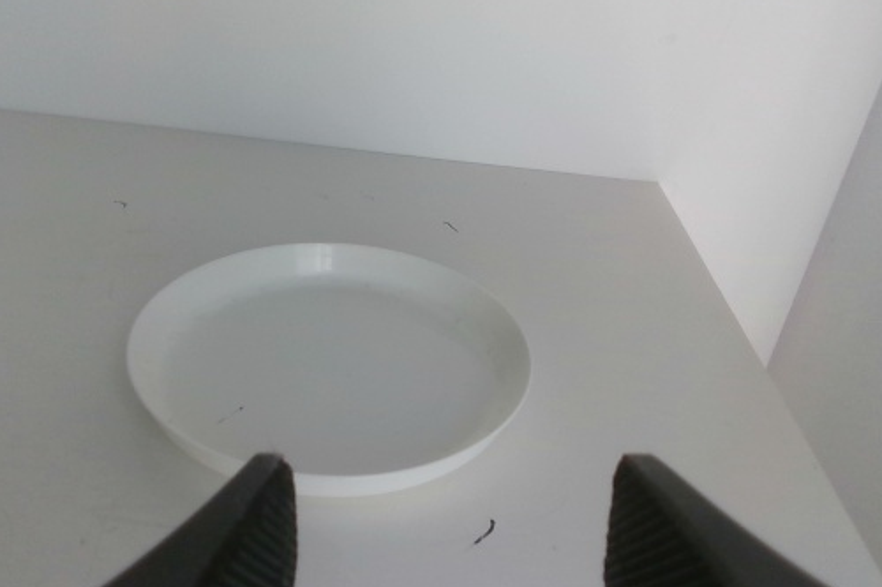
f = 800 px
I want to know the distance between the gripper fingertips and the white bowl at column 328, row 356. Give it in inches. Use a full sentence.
The white bowl is located 11.0 in from the end effector's fingertips.
